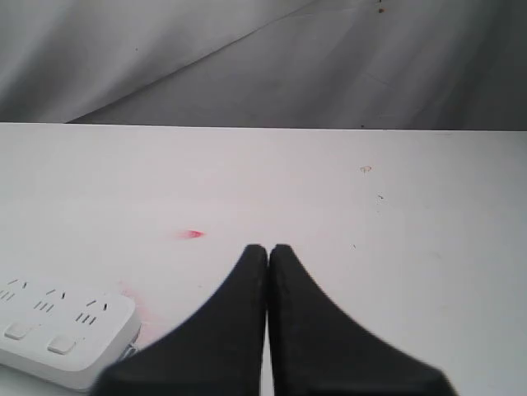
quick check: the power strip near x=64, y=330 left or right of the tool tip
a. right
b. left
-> b
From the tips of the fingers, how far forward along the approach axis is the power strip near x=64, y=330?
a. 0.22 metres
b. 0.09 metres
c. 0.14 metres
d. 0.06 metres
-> c
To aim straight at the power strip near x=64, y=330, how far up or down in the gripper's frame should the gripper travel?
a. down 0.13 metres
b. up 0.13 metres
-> a
